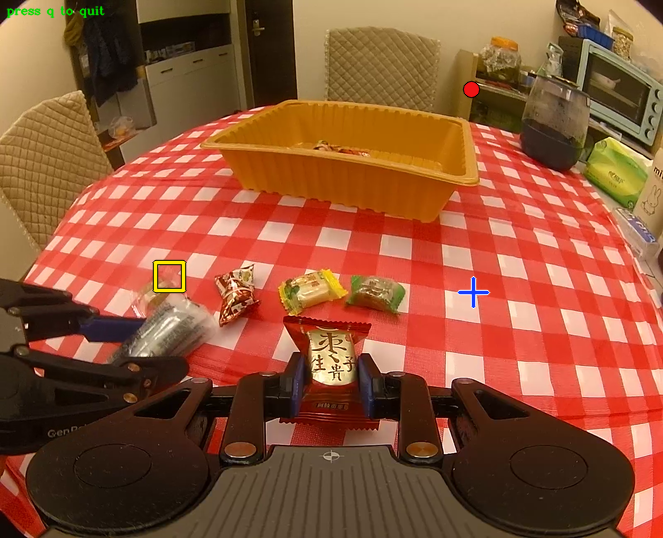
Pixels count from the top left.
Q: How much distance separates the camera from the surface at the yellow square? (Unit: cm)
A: 24.4
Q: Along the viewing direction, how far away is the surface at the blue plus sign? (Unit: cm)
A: 22.7
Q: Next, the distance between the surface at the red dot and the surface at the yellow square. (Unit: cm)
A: 101.6
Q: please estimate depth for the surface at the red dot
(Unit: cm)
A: 77.8
